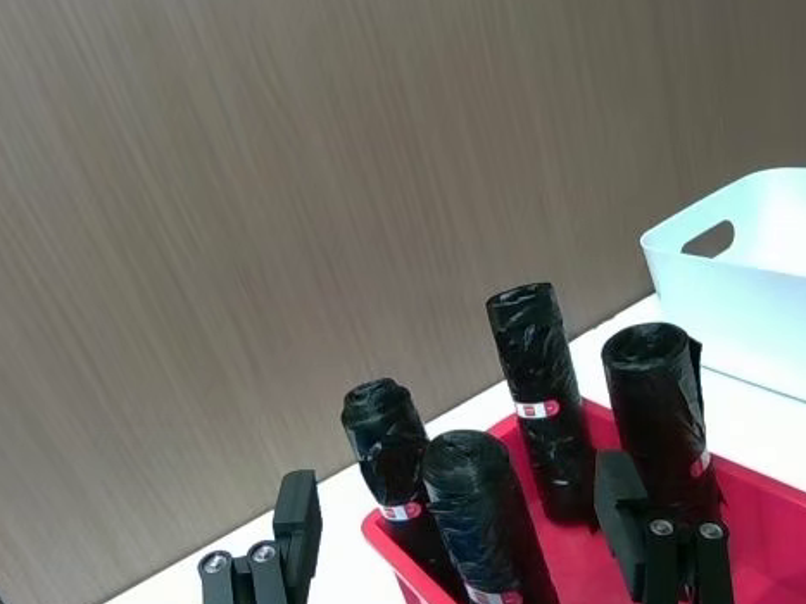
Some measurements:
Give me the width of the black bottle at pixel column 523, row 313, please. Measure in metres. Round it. 0.04
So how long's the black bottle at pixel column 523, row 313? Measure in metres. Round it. 0.16
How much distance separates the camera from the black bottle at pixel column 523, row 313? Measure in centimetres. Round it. 43
